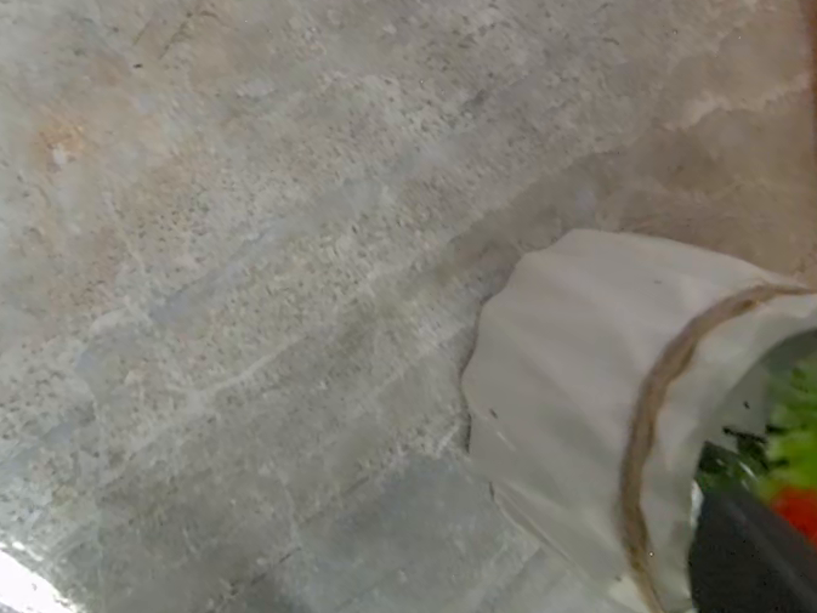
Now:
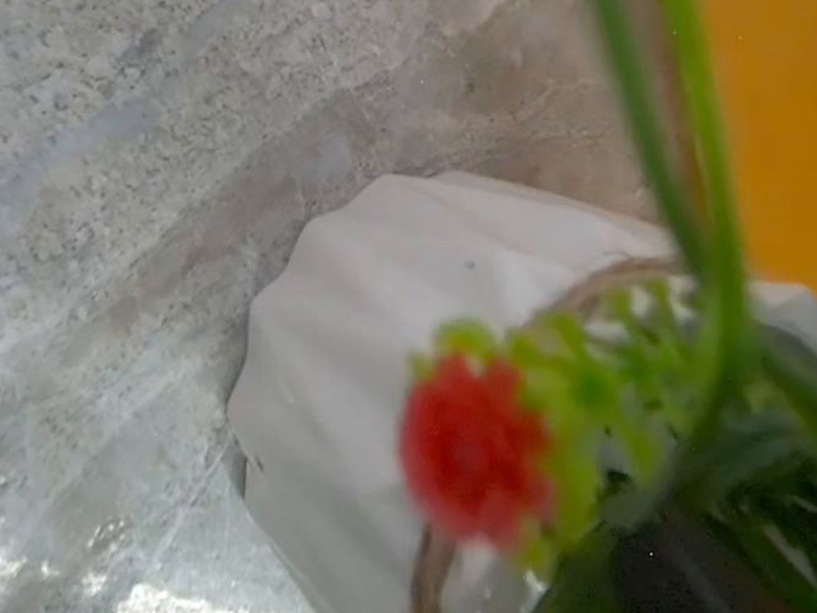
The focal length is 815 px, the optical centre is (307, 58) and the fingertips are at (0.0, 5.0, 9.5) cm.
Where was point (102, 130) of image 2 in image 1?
[446, 149]
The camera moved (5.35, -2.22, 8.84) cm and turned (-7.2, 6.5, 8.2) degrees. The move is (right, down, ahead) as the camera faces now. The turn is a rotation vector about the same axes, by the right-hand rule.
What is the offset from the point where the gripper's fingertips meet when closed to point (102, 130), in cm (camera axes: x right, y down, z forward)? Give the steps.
Match in image 1: (446, 149)
Lens distortion: small
With the camera's turn undone = (446, 149) rotated by (7.2, -6.5, -8.2) degrees = (356, 32)
Parallax in x = 356 - 102 = 254 px
Pixels from centre = 356 - 307 = 49 px
Depth = (focal length * move right - pixels from centre * move ahead) / parallax = (815 * 5.35 - 49 * 8.84) / 254 = (4360.25 - 433.16) / 254 = 3927.09 / 254 = 15.5 cm
Right of the camera = (x - centre x) * depth / focal length = (102 - 307) * 15.5 / 815 = -3.9 cm
Down from the camera = (y - centre y) * depth / focal length = (130 - 58) * 15.5 / 815 = 1.4 cm
From the fingertips = (right, down, depth) - fingertips = (-3.9, 1.4, 15.5) - (0.0, 5.0, 9.5) = (-3.9, -3.6, 6.0) cm
Between the fingers? no
